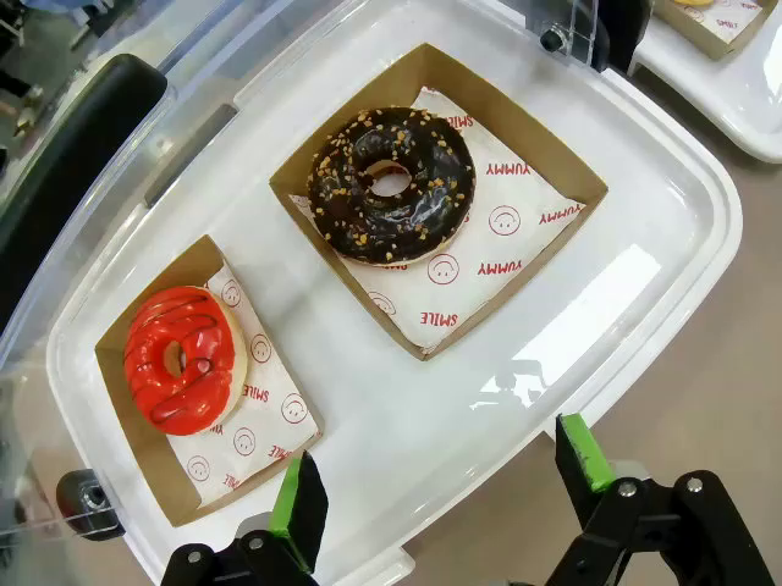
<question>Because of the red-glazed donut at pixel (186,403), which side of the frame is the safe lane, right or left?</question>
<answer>right</answer>
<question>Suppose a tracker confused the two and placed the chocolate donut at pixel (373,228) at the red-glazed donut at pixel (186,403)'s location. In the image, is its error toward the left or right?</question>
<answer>left</answer>
